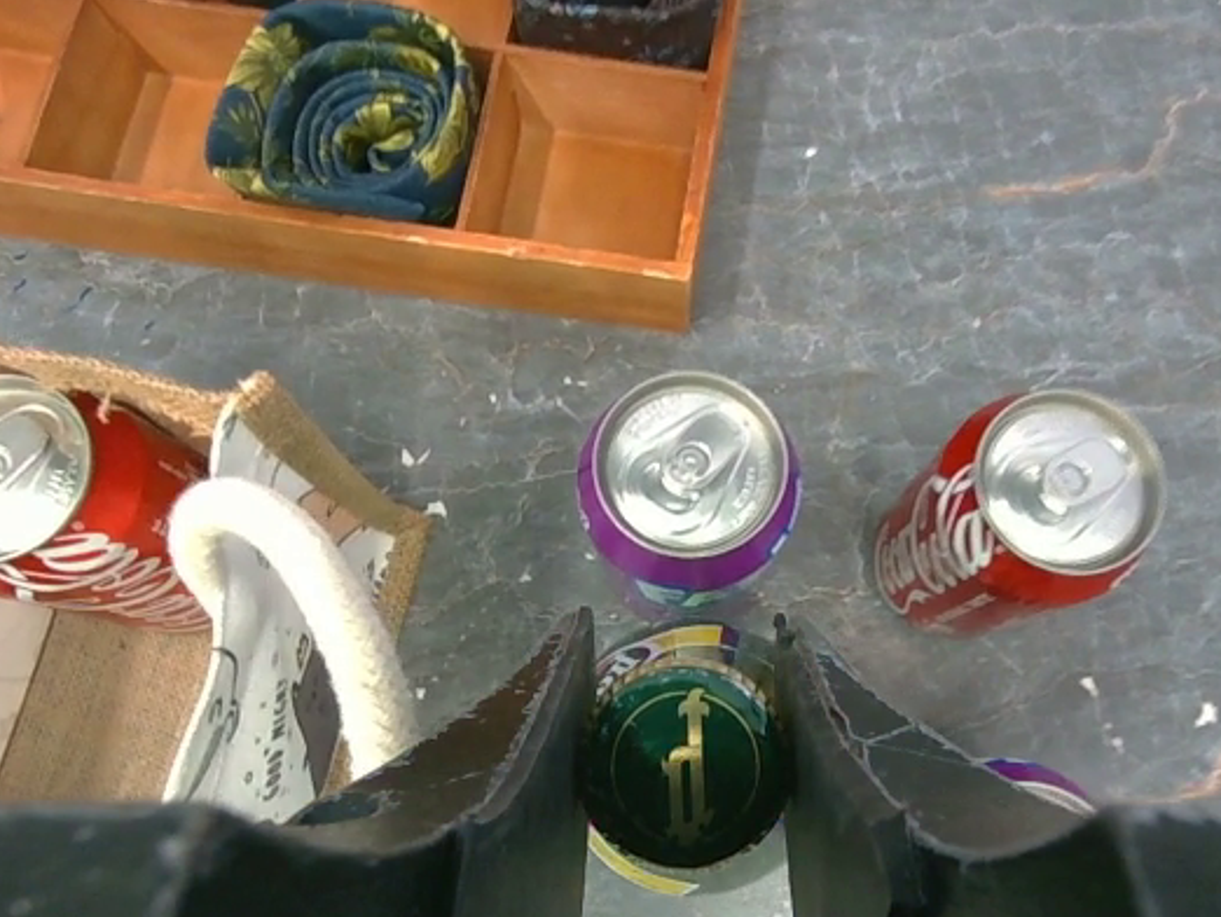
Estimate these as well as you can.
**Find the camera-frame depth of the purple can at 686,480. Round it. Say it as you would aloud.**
twenty-five centimetres

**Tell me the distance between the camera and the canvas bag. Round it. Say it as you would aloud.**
thirty-four centimetres

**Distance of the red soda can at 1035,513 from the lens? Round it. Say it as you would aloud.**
twenty-five centimetres

